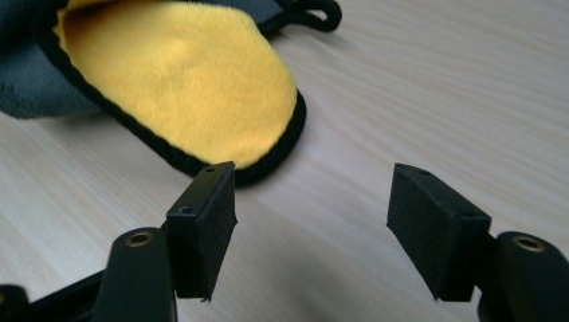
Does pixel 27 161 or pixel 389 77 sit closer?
pixel 27 161

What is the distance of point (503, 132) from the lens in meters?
0.179

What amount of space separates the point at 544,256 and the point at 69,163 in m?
0.197

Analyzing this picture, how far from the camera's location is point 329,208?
149 mm

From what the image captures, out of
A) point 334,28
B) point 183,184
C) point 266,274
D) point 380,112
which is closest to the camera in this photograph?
point 266,274

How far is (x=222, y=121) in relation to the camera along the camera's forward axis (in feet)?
0.490

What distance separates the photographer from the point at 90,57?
0.140 m

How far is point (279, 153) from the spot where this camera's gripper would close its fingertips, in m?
0.044

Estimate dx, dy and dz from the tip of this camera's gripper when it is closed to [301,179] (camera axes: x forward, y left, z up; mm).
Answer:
(45, -1, -1)

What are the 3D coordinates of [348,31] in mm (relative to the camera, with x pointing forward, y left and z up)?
(226, -51, 102)

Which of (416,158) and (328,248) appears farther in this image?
(416,158)

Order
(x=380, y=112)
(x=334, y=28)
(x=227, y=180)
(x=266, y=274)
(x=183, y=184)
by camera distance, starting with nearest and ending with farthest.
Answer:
1. (x=227, y=180)
2. (x=266, y=274)
3. (x=183, y=184)
4. (x=380, y=112)
5. (x=334, y=28)

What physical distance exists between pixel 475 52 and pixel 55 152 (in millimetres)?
288

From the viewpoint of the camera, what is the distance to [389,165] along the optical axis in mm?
163

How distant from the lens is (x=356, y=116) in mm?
181

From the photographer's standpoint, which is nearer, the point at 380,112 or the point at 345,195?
the point at 345,195

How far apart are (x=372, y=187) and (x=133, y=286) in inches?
5.05

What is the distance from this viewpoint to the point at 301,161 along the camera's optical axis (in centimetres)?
16.3

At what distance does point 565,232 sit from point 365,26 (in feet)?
0.604

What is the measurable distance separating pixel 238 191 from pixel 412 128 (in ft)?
0.367

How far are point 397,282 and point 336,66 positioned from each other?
5.64 inches

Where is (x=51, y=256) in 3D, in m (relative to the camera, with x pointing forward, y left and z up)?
(0.132, 0.106, -0.043)

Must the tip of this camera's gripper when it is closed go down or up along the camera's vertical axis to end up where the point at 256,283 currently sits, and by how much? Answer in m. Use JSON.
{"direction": "down", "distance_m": 0.046}

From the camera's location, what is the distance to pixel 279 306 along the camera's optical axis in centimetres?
12.4

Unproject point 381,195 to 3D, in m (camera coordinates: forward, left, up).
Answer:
(0.153, -0.052, -0.018)

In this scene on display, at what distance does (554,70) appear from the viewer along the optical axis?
0.210m

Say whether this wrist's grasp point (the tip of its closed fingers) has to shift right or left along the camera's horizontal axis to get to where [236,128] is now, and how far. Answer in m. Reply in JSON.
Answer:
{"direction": "left", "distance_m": 0.033}
